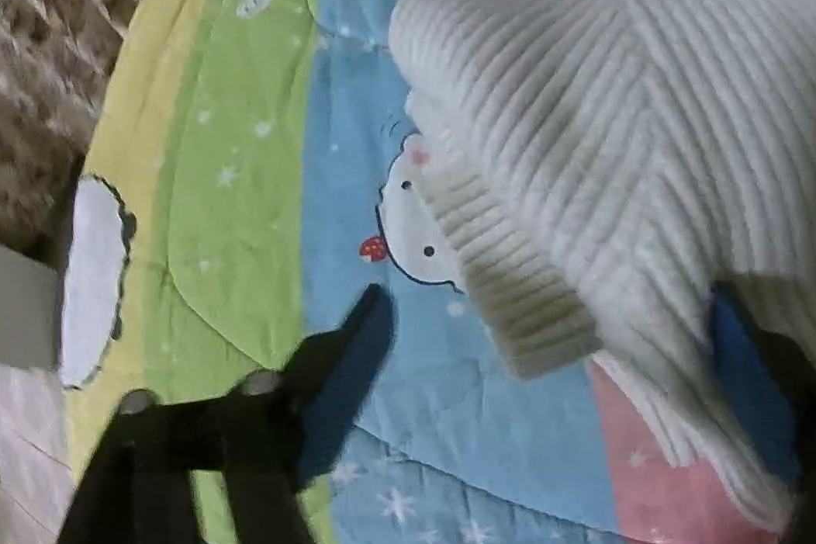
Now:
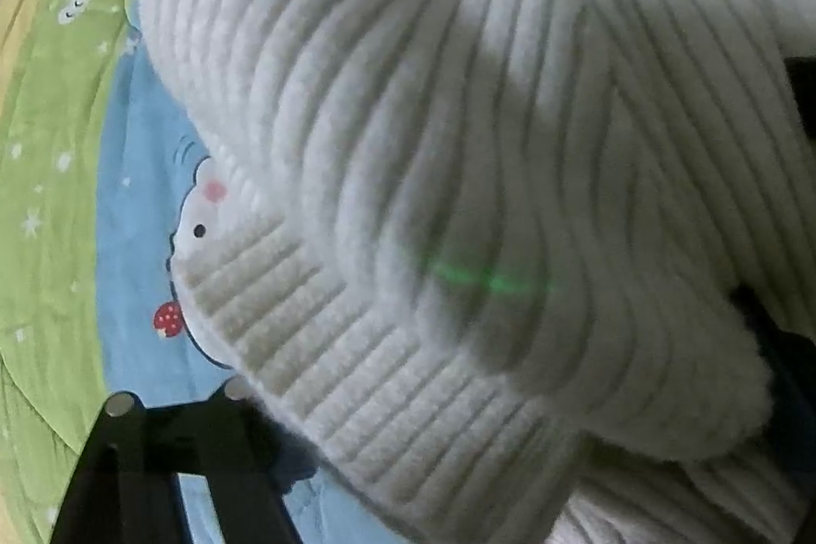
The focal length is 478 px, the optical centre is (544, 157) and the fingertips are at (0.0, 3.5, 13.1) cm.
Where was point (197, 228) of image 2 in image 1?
[404, 183]
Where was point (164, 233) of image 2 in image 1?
[373, 187]
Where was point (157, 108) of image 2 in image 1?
[363, 93]
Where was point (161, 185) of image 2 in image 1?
[371, 151]
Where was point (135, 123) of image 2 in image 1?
[340, 103]
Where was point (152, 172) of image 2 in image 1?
[362, 141]
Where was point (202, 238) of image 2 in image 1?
[409, 190]
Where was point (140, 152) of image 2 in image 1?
[347, 125]
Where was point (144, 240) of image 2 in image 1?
[355, 191]
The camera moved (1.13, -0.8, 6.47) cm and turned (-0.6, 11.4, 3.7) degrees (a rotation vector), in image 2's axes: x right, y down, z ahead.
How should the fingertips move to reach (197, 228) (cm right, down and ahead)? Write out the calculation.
Match in image 1: (404, 183)
Lens distortion: too large to triangulate
Depth by eye ≈ 12.0 cm
Right of the camera ≈ -10.9 cm
Down from the camera ≈ 2.2 cm
From the fingertips = (right, down, depth) - fingertips = (-10.9, 2.2, 12.0) - (0.0, 3.5, 13.1) = (-10.9, -1.3, -1.1) cm
Between the fingers? no
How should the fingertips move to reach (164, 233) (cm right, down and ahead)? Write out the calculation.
Match in image 1: (373, 187)
Lens distortion: too large to triangulate
Depth by eye ≈ 11.7 cm
Right of the camera ≈ -12.3 cm
Down from the camera ≈ 2.5 cm
From the fingertips = (right, down, depth) - fingertips = (-12.3, 2.5, 11.7) - (0.0, 3.5, 13.1) = (-12.3, -1.0, -1.4) cm
Between the fingers? no
